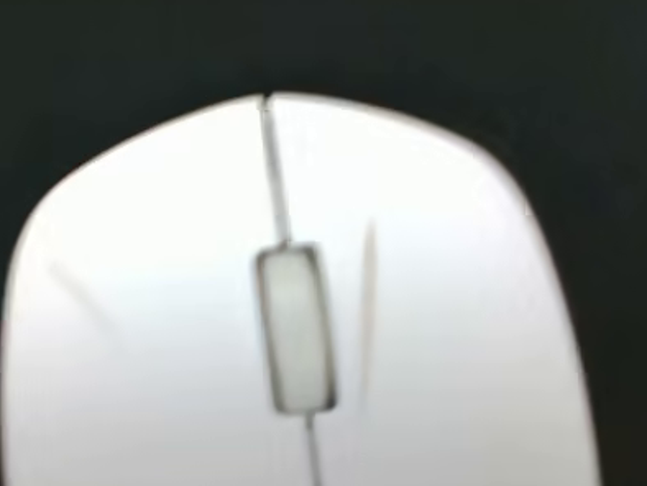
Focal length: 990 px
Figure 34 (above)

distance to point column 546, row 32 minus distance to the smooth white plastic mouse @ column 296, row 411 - 33 mm
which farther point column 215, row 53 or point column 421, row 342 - Point column 215, row 53
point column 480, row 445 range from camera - 91 mm
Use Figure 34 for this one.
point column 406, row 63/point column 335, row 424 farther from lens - Point column 406, row 63
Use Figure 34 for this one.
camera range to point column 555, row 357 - 95 mm
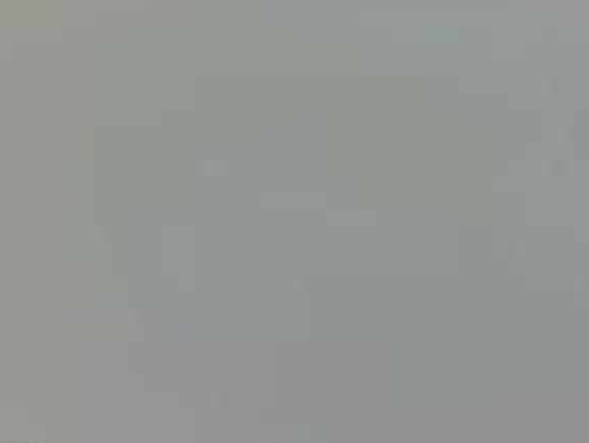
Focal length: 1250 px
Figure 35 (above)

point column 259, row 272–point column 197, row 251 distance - 25 mm
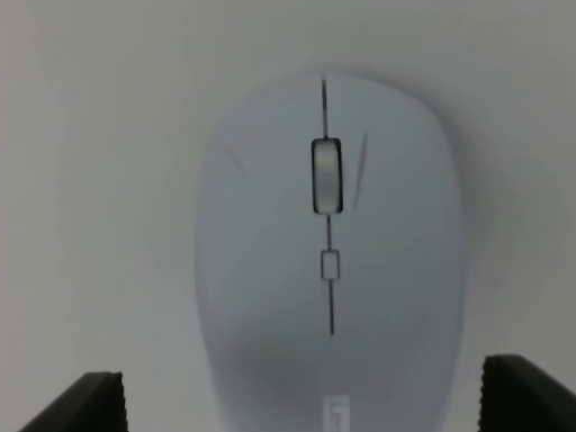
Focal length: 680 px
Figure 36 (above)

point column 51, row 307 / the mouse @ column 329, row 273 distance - 76 mm
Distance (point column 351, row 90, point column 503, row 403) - 70 mm
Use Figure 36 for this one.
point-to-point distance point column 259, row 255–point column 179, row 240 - 33 mm
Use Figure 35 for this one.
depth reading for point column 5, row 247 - 468 mm
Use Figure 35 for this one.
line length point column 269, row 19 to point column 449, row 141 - 89 mm
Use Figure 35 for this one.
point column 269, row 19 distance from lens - 482 mm
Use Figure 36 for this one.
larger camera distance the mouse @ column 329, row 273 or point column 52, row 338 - Point column 52, row 338
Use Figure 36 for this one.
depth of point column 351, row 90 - 144 mm
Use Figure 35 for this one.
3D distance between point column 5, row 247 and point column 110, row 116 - 63 mm
